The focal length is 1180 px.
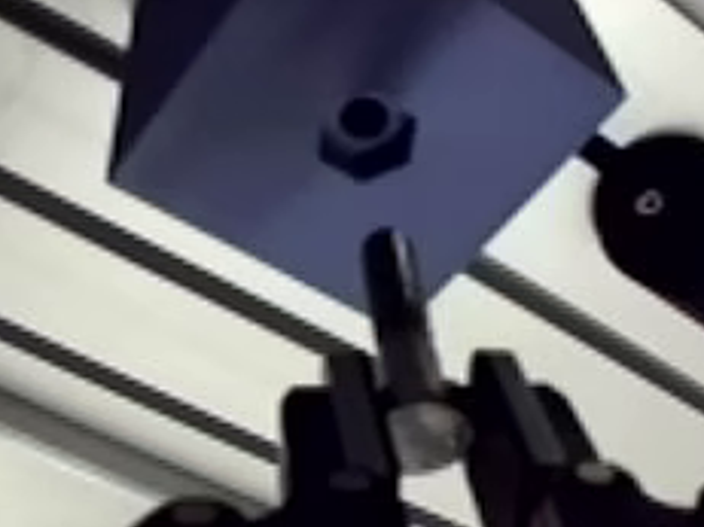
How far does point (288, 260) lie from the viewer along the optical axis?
24.3cm

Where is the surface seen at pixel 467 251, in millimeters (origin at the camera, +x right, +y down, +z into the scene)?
(24, -3, 245)

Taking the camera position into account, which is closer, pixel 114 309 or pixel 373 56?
pixel 373 56

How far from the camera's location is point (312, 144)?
8.91 inches

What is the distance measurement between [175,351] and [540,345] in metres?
0.113

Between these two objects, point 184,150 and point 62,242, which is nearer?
point 184,150

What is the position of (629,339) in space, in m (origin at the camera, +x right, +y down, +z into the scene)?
(0.088, 0.024, 0.364)

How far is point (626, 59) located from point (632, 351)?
0.115 m

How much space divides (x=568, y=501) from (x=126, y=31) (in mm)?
189

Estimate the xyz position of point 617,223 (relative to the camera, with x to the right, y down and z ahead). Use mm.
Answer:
(74, -11, 321)

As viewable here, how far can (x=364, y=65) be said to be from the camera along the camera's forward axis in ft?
0.708

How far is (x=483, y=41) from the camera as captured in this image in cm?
21.5

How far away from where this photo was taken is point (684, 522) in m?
0.129

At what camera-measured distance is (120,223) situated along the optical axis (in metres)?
0.330

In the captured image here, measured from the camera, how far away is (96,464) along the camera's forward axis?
0.374 meters

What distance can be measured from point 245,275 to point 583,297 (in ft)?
0.335

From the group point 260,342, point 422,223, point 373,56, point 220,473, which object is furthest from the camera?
point 220,473

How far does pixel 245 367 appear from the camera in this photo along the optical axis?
36.0 centimetres

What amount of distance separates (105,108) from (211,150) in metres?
0.083

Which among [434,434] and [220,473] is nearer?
[434,434]

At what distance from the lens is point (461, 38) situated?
21.4 centimetres

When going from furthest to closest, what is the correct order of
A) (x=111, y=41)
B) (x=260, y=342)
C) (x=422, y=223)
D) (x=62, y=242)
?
(x=260, y=342) → (x=62, y=242) → (x=111, y=41) → (x=422, y=223)

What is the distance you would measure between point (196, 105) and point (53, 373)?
0.168 meters
